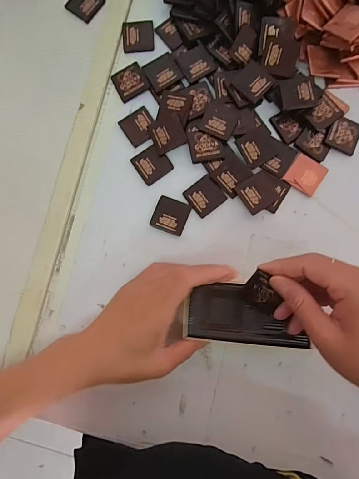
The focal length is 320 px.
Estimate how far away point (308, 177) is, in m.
0.33
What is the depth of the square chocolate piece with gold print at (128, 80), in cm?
34.9
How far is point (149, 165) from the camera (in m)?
0.33
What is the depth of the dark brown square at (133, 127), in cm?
34.2
